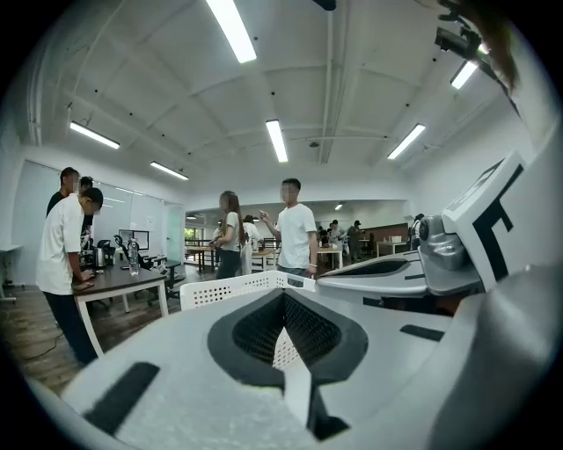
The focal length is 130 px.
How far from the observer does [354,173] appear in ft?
12.351

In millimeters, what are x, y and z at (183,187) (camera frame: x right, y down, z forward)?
(-4036, -1484, 4655)

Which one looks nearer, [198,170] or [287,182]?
[287,182]

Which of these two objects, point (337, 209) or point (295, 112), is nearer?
point (295, 112)

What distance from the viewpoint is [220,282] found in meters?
0.383

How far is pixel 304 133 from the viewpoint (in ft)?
9.749

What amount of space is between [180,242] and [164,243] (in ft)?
2.428

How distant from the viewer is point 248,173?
436.9 cm

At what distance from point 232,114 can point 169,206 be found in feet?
14.622

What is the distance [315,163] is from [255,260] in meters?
4.017

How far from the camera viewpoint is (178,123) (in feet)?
7.554

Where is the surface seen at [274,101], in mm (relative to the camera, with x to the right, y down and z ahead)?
(-147, -2460, 2107)

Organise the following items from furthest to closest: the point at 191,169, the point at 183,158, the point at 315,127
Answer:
the point at 191,169
the point at 183,158
the point at 315,127

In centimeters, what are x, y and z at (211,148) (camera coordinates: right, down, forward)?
(-216.0, -234.4, 351.2)

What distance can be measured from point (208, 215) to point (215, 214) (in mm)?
303

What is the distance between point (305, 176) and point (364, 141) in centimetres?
199.8

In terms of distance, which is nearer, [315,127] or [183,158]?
[315,127]

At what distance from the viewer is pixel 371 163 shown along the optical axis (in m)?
3.626

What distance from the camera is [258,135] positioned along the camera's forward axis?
3197 mm

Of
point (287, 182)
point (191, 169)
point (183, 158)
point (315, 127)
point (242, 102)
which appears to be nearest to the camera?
point (287, 182)

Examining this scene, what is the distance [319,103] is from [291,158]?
2057 millimetres

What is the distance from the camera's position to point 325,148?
3349 mm

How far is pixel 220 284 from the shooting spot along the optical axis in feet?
1.251
